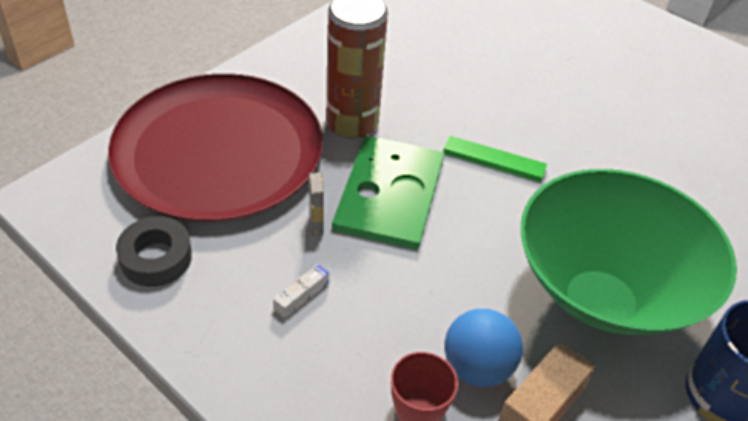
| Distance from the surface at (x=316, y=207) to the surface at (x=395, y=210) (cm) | 8 cm |
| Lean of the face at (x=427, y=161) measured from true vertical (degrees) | 90 deg |
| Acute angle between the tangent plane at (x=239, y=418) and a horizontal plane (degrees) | 0 deg |
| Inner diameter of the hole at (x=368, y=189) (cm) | 2 cm |
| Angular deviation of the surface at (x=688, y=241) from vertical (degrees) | 32 deg |
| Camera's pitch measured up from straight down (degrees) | 43 deg |
